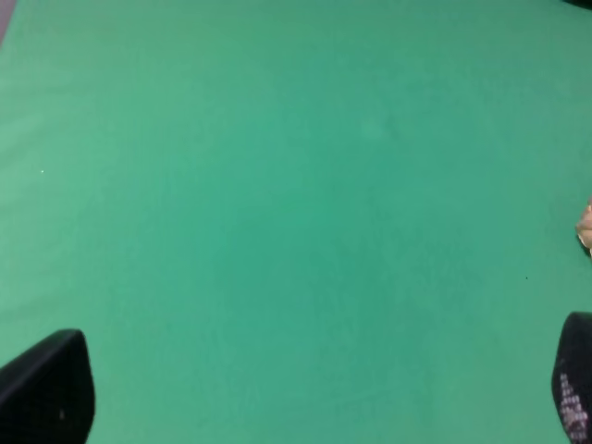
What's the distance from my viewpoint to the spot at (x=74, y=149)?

Roughly 455 millimeters

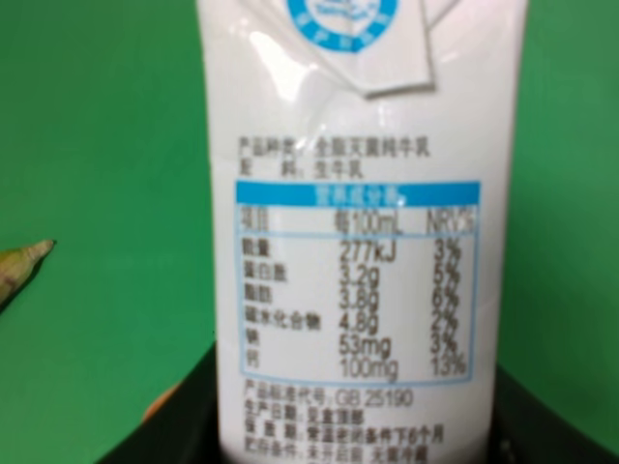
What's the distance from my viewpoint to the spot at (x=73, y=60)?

Roughly 505 millimeters

